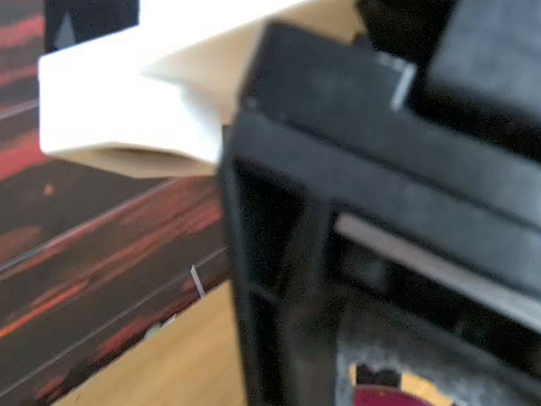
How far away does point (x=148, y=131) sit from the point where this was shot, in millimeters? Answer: Approx. 102 millimeters.
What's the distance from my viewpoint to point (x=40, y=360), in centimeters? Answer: Approx. 48.1 centimeters.
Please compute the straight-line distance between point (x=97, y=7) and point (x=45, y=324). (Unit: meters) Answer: Approx. 0.437 meters.
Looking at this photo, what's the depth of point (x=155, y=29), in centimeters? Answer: Approx. 9.5 centimeters.
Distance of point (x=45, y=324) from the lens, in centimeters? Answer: Approx. 47.4 centimeters.
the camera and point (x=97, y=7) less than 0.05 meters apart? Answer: No.
